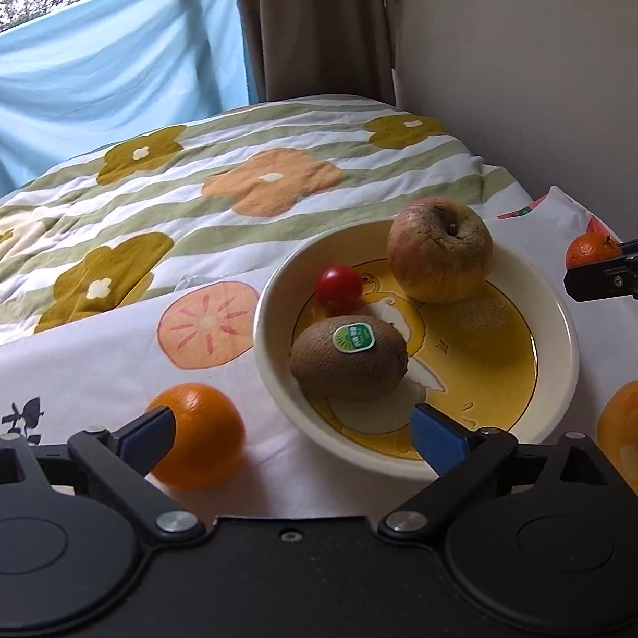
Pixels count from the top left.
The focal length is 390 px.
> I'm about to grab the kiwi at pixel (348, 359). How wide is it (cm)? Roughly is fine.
Close to 6 cm.
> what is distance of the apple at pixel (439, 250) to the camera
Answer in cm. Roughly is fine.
Around 21 cm.
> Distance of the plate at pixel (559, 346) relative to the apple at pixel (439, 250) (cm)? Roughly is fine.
roughly 10 cm
